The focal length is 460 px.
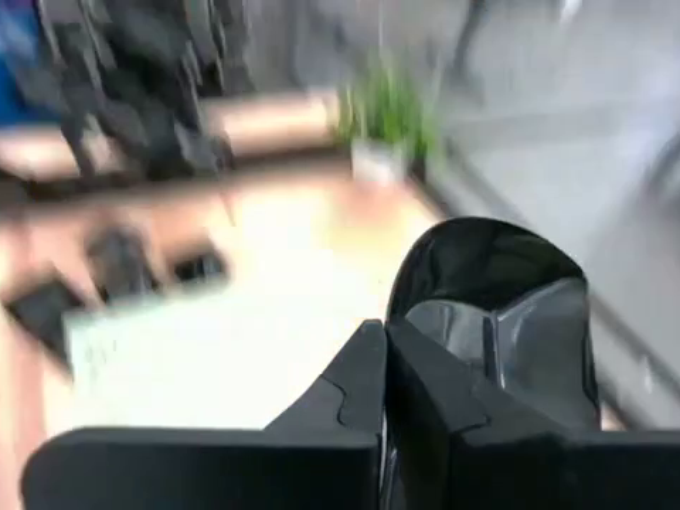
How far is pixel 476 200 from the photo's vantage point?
218.6 cm

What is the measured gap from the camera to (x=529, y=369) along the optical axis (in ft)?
0.46

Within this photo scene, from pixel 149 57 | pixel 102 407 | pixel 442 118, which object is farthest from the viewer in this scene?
pixel 442 118

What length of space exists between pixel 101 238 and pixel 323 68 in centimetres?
234.3

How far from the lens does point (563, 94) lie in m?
3.16

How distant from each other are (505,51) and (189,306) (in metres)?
3.72

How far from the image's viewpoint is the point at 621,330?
1803 mm

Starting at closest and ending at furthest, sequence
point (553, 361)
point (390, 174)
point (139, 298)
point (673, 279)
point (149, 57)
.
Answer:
point (553, 361) < point (149, 57) < point (139, 298) < point (390, 174) < point (673, 279)

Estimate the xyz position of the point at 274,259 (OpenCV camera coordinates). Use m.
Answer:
(-0.085, 0.006, 0.587)

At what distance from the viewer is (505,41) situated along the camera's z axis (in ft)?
11.78

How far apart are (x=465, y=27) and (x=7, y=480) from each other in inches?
126.35

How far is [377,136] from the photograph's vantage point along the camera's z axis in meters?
0.65

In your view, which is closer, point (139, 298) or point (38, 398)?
point (38, 398)

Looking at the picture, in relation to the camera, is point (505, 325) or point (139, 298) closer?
point (505, 325)

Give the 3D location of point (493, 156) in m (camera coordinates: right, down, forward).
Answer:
(0.830, -0.533, 2.489)

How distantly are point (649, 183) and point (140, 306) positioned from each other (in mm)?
2932

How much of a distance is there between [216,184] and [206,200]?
3.8cm

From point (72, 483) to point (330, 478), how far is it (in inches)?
0.81

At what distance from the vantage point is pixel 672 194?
252.1cm

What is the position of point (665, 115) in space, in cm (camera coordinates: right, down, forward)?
(226.2, -97.2, 319.1)

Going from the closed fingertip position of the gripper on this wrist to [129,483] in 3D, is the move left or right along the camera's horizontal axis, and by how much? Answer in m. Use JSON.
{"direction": "left", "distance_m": 0.026}

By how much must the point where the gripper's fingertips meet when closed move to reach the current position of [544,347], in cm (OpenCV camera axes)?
(5.4, 1.0, 3.4)

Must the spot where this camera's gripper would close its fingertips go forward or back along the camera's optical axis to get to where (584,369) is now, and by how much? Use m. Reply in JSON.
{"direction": "forward", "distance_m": 0.034}

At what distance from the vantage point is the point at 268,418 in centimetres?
30.7

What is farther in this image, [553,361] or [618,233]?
[618,233]

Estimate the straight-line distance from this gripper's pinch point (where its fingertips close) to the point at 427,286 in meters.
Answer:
0.04

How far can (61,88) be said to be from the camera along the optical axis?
360 millimetres
